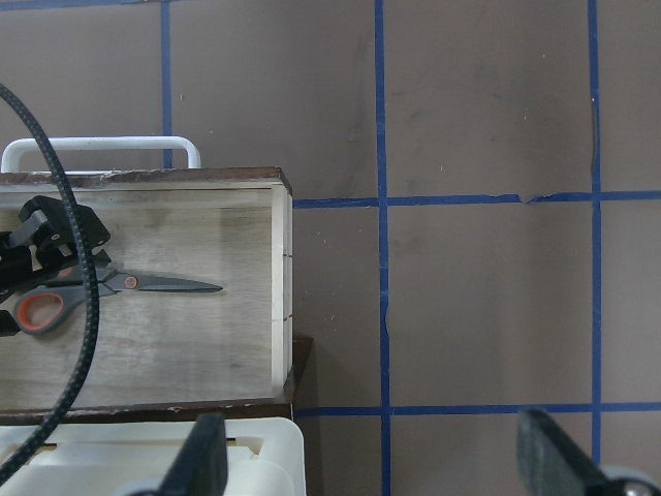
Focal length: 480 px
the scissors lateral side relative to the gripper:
left
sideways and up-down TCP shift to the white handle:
0.283 metres to the left / 0.117 metres up
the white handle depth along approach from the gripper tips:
0.256 metres
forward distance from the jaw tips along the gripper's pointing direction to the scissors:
0.261 metres
